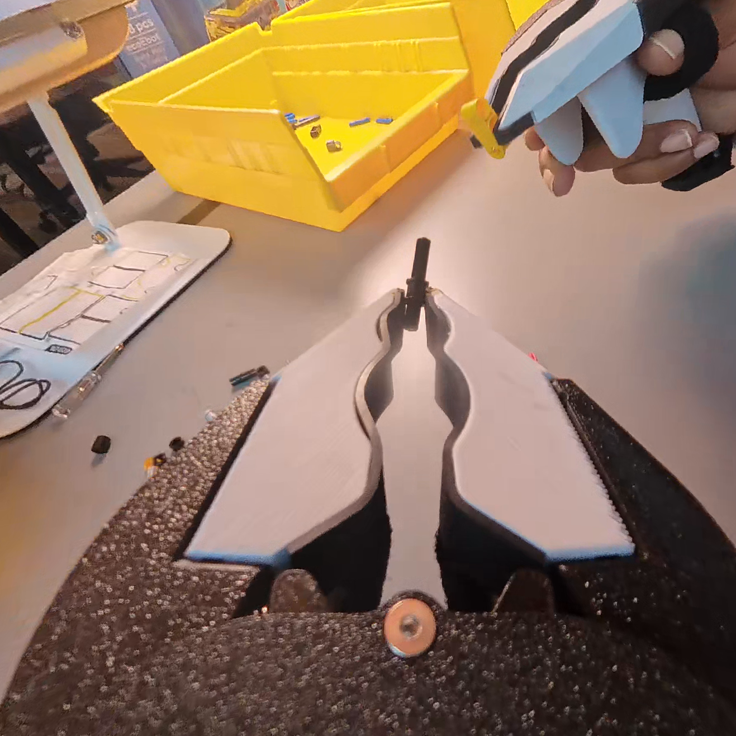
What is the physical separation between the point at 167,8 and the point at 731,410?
654 millimetres

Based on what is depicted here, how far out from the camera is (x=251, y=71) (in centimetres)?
53.5

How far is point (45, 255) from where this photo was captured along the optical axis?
1.665ft

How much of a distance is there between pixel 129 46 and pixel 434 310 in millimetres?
590

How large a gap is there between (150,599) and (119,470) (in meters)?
0.238

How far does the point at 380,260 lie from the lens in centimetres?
33.0

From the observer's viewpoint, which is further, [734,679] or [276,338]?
[276,338]

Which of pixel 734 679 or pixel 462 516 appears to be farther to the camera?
pixel 462 516

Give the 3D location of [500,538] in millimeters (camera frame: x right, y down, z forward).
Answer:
(20, 25, 67)

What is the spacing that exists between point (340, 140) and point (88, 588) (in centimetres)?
50.6

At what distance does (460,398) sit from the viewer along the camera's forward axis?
98mm

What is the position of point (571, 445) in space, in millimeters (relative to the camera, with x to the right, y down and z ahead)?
(37, 14, 78)

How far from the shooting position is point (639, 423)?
0.192 m

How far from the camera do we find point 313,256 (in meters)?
0.359

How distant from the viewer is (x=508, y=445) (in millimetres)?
80

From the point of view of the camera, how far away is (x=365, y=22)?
0.424m

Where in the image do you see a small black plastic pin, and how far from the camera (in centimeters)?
[418, 265], 14.1 centimeters
